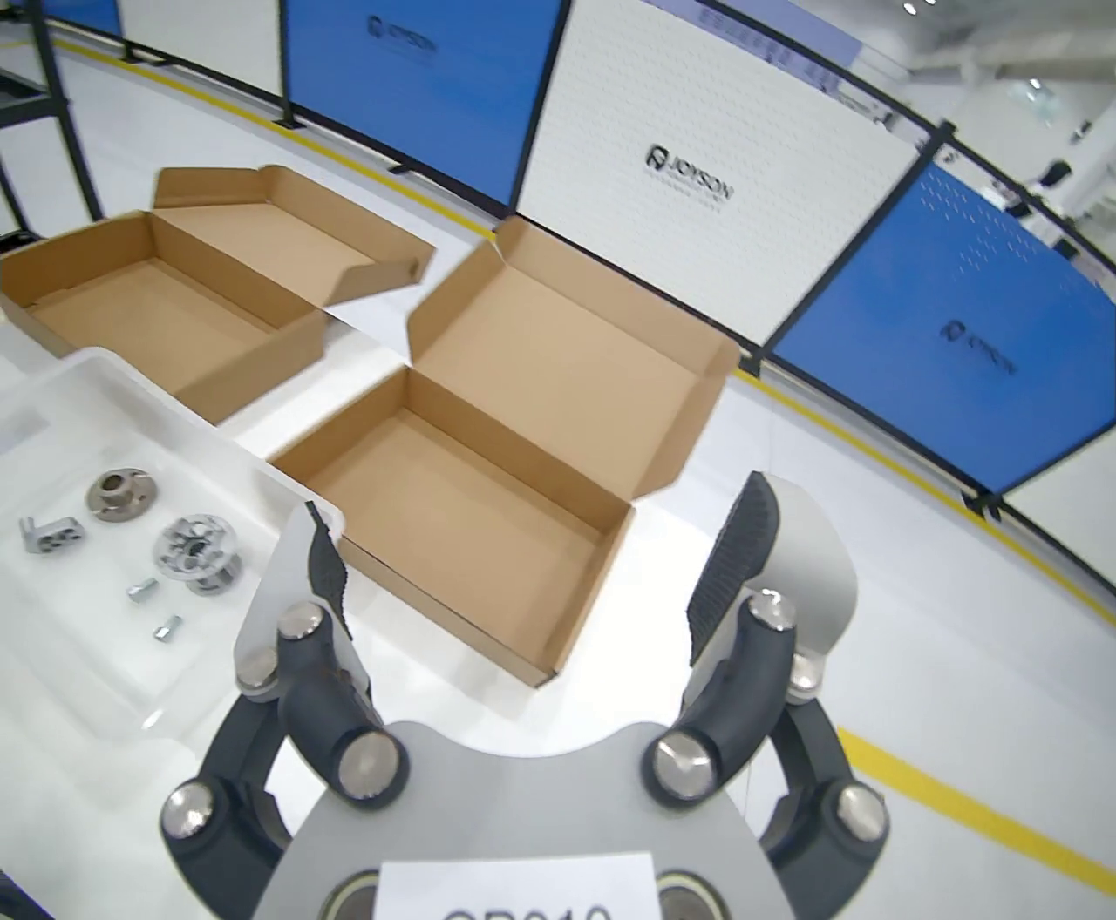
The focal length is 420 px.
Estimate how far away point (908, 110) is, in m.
1.218
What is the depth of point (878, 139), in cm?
127.3
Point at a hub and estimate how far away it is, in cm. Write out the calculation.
Location: (197, 541)
Edges: (164, 530), (240, 574)
Size in the image = sqrt((240 - 164)^2 + (574 - 530)^2) = 88 px
Actual size ≈ 6.8 cm
Depth = focal length * actual size / size in the image = 420 * 6.8 / 88 = 32.5 cm
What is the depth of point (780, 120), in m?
1.331
